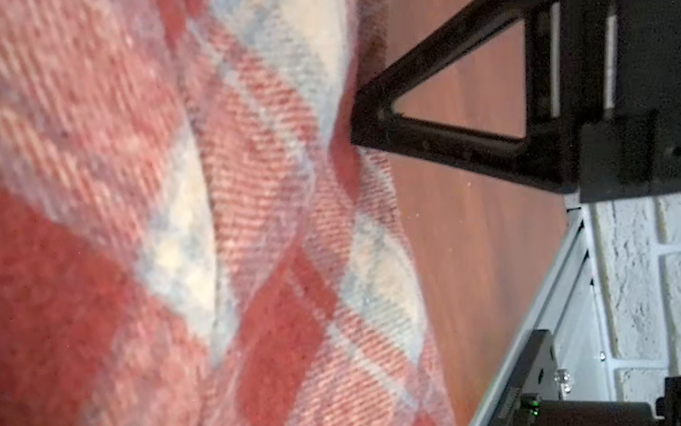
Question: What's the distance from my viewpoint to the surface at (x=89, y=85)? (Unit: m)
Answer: around 0.083m

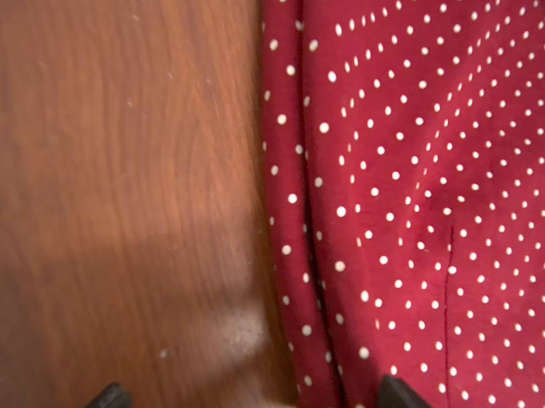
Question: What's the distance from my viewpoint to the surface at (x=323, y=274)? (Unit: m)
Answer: around 0.108m

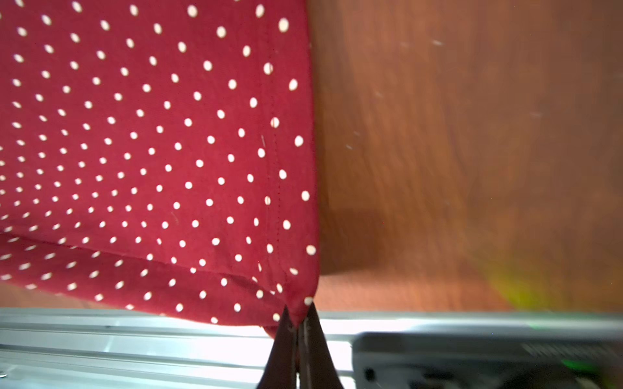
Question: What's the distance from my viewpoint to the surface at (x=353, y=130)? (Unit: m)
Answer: around 0.092m

